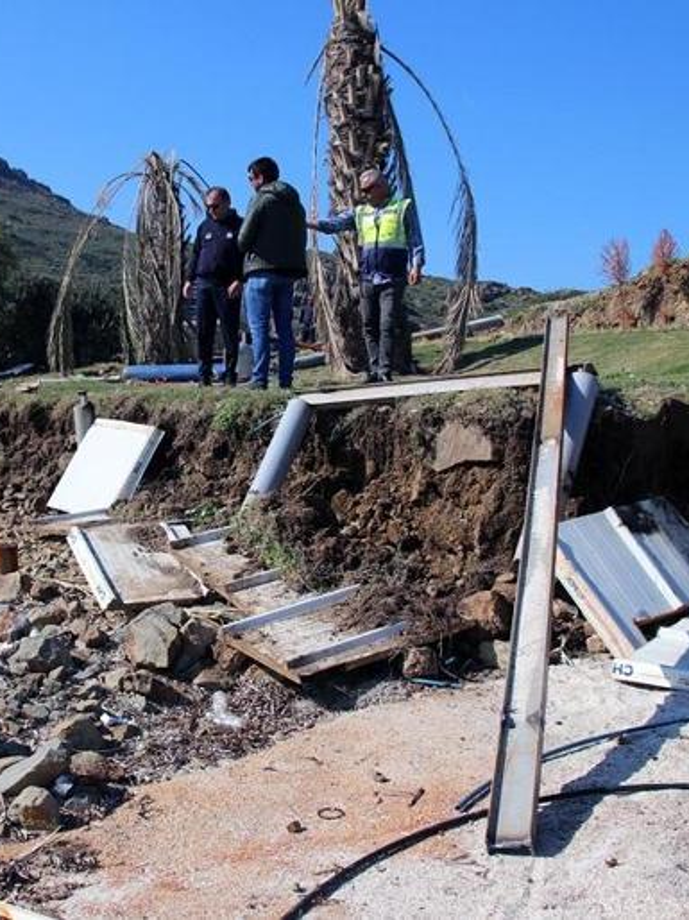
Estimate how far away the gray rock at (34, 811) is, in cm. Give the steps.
Opposite edges: (8, 808), (60, 808)
Real size ≈ 22.2 cm
Apparent size = 60 − 8 = 52 px
Focal length ≈ 1060 px
Depth = focal length × real size / apparent size = 1060 × 22.2 / 52 = 452.5 cm
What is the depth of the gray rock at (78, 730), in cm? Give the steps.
Opposite edges: (51, 732), (104, 732)
Real size ≈ 25.8 cm
Apparent size = 104 − 51 = 53 px
Depth = focal length × real size / apparent size = 1060 × 25.8 / 53 = 516.0 cm
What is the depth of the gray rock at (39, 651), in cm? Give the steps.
Opposite edges: (7, 659), (70, 659)
Real size ≈ 37.0 cm
Apparent size = 70 − 7 = 63 px
Depth = focal length × real size / apparent size = 1060 × 37.0 / 63 = 622.5 cm
